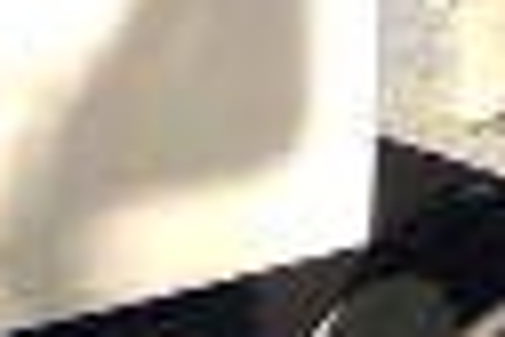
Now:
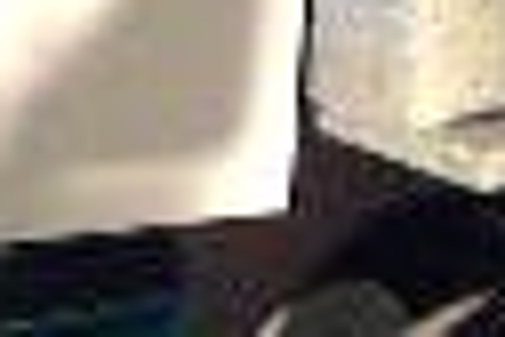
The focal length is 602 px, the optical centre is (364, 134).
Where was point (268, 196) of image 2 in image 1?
[347, 227]
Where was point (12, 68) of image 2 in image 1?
[61, 117]
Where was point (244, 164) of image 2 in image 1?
[321, 196]
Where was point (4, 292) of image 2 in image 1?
out of view
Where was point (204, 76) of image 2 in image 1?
[274, 104]
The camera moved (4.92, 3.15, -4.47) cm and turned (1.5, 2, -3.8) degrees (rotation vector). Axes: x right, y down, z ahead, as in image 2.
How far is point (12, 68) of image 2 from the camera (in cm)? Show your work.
Same point in image 1: (61, 117)
Lens distortion: too large to triangulate
Estimated depth ≈ 36.9 cm
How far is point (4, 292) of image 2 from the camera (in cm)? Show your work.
Same point in image 1: out of view, so can't triangulate
Estimated depth ≈ 42.9 cm
